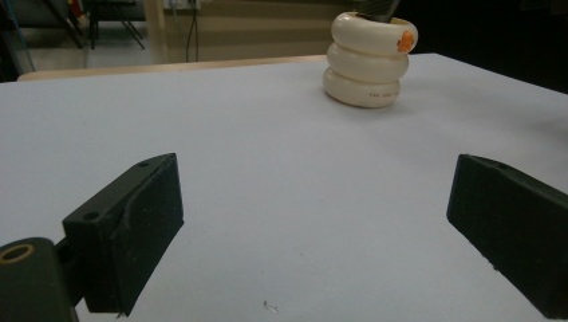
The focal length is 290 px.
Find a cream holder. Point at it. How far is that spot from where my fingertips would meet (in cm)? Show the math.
Where the fingertips would meet: at (308, 180), depth ~ 11.4 cm
Cream holder: at (371, 47), depth ~ 32.6 cm
Ahead = object depth - fingertip depth = 32.6 - 11.4 = 21.2 cm
Right of the fingertips ~ 8.9 cm
Down from the fingertips ~ -13.5 cm
Straight-line distance = sqrt(ahead**2 + right**2 + down**2) = sqrt(21.2**2 + 8.9**2 + (-13.5)**2) = 26.7 cm
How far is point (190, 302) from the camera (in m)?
0.144
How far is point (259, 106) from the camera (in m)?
0.344
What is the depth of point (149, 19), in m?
1.637
